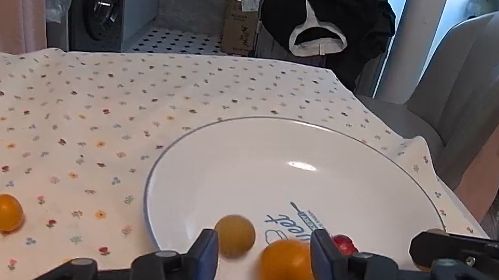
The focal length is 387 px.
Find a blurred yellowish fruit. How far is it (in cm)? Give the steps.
Location: (235, 236)
Opposite edges: (231, 214), (240, 256)
Apparent size = √((240 − 231)² + (256 − 214)²) = 43 px
Real size ≈ 2.7 cm
Distance = focal length × real size ÷ apparent size = 387 × 2.7 ÷ 43 = 24.3 cm
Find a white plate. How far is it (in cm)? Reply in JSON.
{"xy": [296, 163], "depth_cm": 32.1}
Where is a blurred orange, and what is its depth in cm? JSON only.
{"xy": [288, 272], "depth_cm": 20.5}
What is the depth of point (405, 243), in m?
0.263
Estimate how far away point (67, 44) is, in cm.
146.3
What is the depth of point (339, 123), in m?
0.425
